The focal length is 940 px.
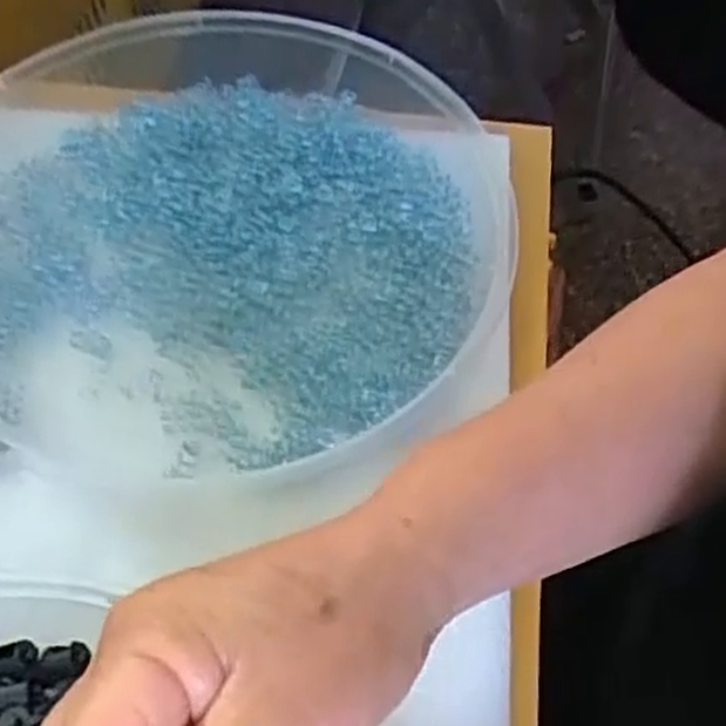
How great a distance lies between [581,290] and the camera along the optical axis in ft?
4.018

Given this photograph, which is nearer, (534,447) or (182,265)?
(534,447)

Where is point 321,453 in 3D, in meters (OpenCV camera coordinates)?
(-0.015, 0.034, 0.350)

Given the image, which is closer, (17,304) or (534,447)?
(534,447)

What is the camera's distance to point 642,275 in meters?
1.299

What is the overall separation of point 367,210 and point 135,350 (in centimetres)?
11.9

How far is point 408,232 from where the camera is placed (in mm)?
417

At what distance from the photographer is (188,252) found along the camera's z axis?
411mm

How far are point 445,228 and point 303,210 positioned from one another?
0.207 ft

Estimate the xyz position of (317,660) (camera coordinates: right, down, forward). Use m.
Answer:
(-0.010, 0.067, 0.211)

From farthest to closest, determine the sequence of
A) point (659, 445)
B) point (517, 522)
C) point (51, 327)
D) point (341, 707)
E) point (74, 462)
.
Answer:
point (51, 327) > point (74, 462) > point (659, 445) > point (517, 522) > point (341, 707)

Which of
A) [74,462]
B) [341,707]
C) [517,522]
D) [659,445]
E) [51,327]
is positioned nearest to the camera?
[341,707]

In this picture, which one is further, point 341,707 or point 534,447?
point 534,447

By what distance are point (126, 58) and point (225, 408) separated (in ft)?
0.679

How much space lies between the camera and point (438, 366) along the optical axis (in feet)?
1.208

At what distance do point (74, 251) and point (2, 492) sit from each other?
0.115m

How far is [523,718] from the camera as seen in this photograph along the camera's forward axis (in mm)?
319

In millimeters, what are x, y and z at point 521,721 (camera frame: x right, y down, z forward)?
(55, 125, 319)

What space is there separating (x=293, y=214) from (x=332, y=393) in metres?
0.098

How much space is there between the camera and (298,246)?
410mm

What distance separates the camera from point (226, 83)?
0.478m

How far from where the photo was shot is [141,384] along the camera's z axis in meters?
0.377

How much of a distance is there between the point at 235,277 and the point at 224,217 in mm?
30
